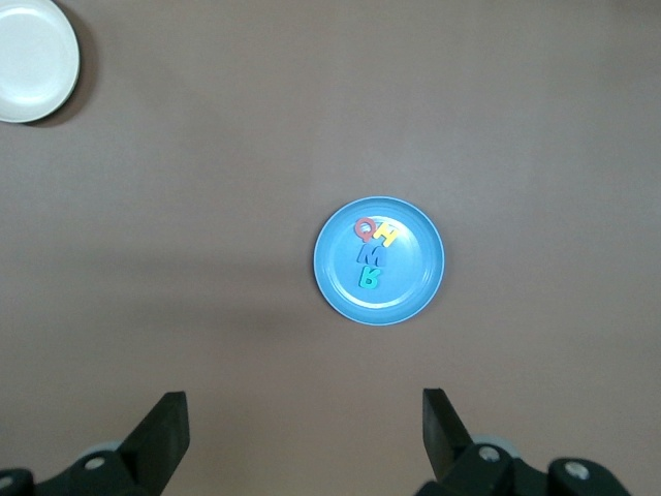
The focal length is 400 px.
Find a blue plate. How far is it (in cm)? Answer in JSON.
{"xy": [379, 257], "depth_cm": 62.3}
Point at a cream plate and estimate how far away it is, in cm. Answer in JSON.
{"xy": [39, 57], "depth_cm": 60.8}
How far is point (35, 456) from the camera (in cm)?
67.0
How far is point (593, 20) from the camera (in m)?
0.59
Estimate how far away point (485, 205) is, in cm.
61.6
